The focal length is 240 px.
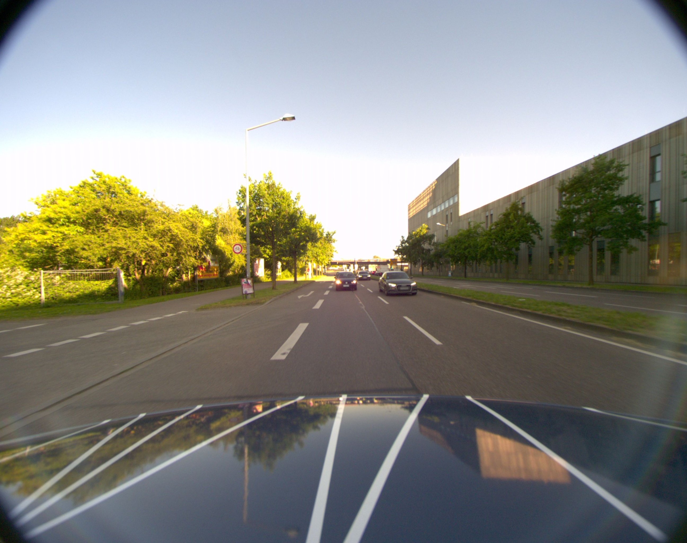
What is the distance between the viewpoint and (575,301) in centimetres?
1117

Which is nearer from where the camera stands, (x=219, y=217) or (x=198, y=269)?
(x=198, y=269)

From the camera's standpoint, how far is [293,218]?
18465 mm

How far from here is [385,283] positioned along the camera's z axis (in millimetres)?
14977

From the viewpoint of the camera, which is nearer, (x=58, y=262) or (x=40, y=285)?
(x=40, y=285)

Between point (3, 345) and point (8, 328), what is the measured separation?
3.39m

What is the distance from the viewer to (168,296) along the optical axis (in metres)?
17.9

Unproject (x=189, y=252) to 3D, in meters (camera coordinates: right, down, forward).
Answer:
(-12.44, -1.76, 19.37)

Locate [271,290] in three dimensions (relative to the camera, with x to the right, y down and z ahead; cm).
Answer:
(-582, 134, 1910)

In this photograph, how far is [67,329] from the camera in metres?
7.62

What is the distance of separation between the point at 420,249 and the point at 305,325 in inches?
2144

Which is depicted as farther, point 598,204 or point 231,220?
point 231,220

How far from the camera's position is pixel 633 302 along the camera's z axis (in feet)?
36.2

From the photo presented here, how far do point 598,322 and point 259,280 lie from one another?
3488 centimetres

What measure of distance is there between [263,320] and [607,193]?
2922cm

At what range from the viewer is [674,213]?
1996cm

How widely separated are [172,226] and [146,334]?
1088 centimetres

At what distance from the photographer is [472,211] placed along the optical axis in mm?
49963

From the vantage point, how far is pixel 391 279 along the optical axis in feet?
50.1

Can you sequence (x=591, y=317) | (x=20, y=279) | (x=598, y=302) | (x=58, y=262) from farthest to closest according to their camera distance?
1. (x=58, y=262)
2. (x=20, y=279)
3. (x=598, y=302)
4. (x=591, y=317)

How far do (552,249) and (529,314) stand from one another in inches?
1284

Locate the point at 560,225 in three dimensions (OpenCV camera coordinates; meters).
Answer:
(19.12, -4.33, 21.35)

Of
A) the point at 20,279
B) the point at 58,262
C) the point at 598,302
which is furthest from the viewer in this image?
the point at 58,262
